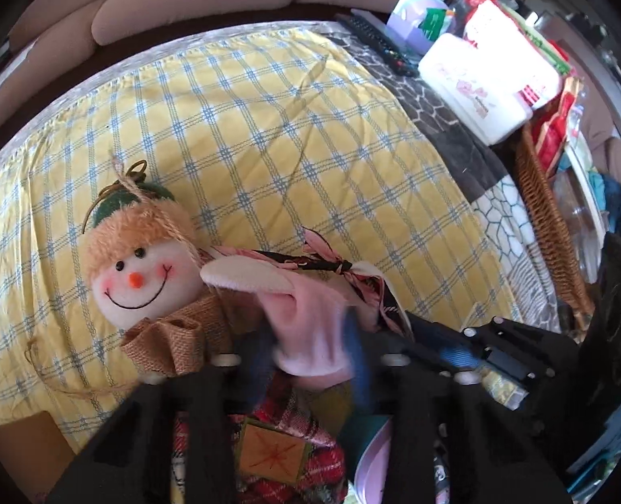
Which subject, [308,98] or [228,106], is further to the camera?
[308,98]

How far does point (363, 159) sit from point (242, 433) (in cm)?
22.0

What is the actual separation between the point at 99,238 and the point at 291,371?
0.12 metres

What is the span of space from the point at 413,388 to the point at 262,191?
15.5 centimetres

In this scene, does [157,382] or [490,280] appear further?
[490,280]

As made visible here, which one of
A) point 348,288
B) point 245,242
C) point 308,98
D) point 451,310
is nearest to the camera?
point 348,288

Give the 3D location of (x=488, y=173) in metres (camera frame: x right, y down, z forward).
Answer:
(0.236, -0.104, 0.255)

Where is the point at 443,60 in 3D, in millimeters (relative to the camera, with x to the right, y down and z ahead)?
(187, -267, 231)

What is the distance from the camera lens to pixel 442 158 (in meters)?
0.23

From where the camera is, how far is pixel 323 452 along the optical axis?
10.5 centimetres

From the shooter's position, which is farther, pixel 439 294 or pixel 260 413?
pixel 439 294

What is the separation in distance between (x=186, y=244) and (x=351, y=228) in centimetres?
11.6

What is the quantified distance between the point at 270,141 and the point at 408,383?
188 millimetres

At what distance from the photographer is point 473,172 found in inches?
9.64

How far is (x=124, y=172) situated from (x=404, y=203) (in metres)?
0.24

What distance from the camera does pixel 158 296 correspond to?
0.343 feet

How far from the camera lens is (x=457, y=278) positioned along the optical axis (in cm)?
19.5

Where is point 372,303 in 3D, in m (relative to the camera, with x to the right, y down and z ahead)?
(0.034, 0.028, 0.129)

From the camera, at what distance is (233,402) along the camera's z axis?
2.41 inches

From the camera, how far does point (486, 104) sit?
22.3 centimetres

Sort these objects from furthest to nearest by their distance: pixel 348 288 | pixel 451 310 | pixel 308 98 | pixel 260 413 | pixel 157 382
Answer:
1. pixel 308 98
2. pixel 451 310
3. pixel 348 288
4. pixel 260 413
5. pixel 157 382

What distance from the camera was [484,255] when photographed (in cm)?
21.1

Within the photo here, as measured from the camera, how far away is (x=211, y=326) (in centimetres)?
10.3
